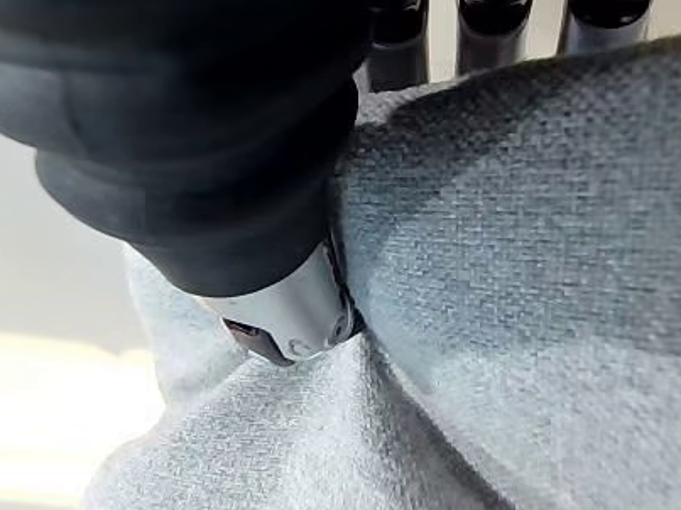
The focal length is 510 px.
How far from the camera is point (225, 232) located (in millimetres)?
68

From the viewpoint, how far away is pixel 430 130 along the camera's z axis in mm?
68

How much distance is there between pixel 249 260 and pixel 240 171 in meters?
0.016

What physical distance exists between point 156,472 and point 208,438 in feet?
0.048

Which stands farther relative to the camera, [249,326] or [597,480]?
[249,326]

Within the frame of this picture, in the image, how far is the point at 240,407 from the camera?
4.52 inches

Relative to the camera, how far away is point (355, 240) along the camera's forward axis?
0.077 meters

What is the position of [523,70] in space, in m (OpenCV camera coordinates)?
(0.023, -0.024, 0.063)

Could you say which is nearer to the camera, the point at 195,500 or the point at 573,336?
the point at 573,336

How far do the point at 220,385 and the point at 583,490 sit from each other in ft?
0.279

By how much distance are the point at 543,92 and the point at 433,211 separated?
0.81 inches

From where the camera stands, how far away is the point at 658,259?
0.171ft

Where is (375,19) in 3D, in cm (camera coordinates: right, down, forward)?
(0.9, -6.2, 13.2)

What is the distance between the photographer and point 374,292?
79 mm

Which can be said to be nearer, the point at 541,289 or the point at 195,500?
the point at 541,289

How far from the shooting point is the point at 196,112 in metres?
0.052

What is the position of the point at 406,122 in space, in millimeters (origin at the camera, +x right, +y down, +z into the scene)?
(9, -19, 70)

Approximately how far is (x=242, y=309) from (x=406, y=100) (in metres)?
0.043

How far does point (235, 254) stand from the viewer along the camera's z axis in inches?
2.88

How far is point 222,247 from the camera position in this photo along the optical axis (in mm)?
72
